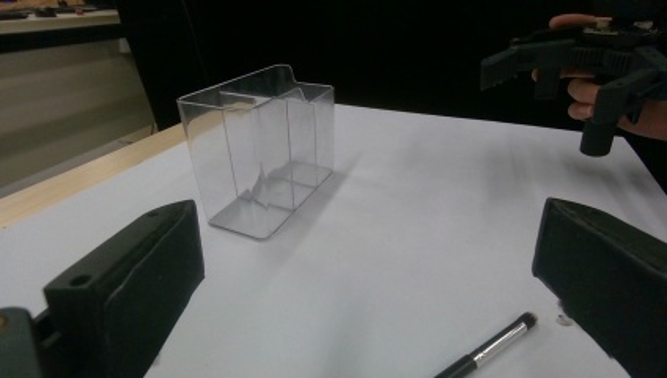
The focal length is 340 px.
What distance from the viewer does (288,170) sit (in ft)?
0.84

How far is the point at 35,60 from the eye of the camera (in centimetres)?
117.2

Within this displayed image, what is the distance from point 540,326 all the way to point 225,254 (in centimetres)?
20.0

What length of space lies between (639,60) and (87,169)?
525 millimetres

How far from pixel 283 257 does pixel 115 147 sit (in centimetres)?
151.7

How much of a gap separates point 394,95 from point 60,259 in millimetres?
756

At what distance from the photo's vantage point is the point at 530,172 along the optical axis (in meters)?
0.34

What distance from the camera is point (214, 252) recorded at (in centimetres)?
24.0

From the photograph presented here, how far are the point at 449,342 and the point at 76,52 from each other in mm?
1621

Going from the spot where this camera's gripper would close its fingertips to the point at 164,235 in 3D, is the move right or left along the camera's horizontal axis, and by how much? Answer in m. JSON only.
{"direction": "left", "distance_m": 0.044}

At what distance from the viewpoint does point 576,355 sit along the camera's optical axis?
17.3cm

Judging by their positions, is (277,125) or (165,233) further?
(277,125)

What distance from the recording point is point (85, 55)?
1.31 m

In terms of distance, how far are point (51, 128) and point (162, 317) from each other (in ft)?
5.21

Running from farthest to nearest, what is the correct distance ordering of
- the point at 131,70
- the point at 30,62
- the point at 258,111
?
1. the point at 131,70
2. the point at 30,62
3. the point at 258,111

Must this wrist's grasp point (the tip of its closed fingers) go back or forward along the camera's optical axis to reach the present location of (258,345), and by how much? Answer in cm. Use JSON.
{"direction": "forward", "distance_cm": 6.5}

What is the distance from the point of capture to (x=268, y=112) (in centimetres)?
21.6

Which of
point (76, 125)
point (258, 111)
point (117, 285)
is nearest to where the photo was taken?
point (117, 285)

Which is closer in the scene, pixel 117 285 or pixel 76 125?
pixel 117 285

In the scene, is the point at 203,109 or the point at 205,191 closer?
the point at 203,109

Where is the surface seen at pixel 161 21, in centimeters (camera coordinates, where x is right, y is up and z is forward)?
(-54.8, 53.6, 108.3)

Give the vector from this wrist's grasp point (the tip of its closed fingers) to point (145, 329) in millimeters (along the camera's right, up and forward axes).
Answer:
(-45, -19, -51)

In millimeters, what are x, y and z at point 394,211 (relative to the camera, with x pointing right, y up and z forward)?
(51, -19, 283)

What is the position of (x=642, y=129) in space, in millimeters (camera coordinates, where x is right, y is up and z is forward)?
(270, 51, 294)

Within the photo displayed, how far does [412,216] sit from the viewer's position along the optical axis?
0.908 ft

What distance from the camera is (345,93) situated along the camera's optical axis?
0.93 meters

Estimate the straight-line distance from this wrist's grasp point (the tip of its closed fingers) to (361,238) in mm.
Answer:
144
